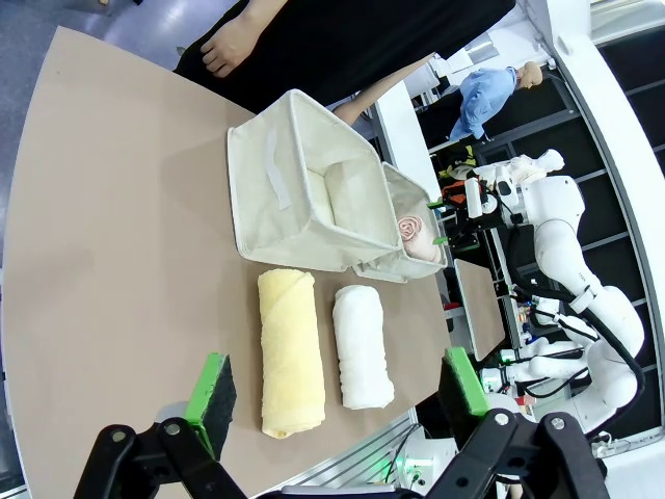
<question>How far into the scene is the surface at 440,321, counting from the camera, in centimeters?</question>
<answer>115.7</answer>
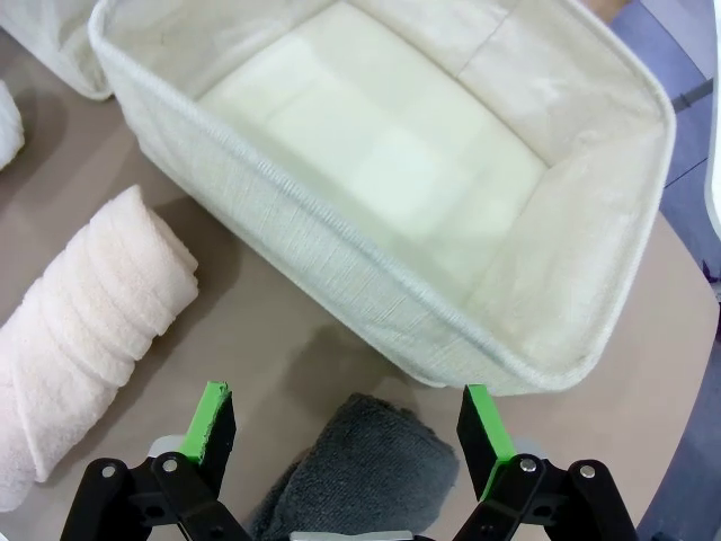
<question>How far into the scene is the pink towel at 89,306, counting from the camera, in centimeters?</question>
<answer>16.5</answer>
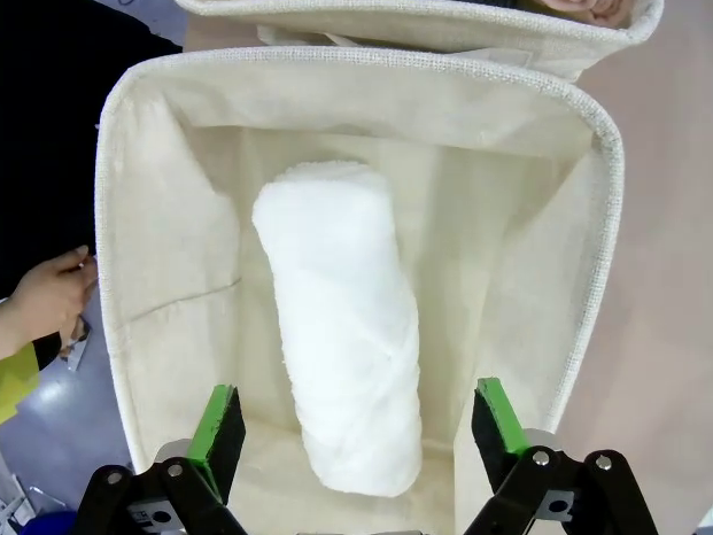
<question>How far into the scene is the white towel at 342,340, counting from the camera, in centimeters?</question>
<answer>21.8</answer>
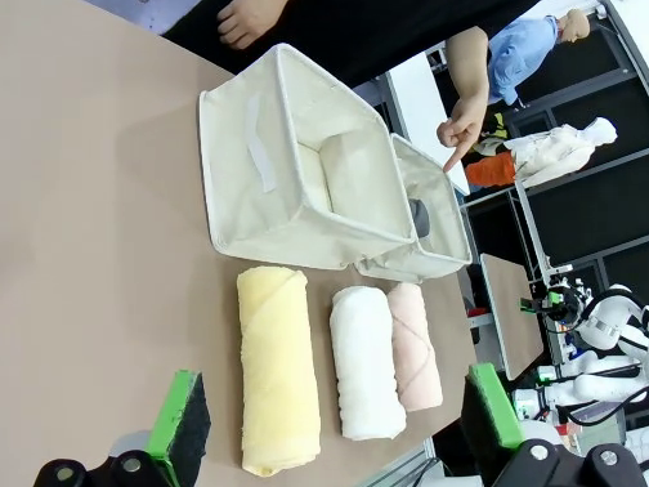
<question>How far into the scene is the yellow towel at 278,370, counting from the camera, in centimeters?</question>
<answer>45.1</answer>
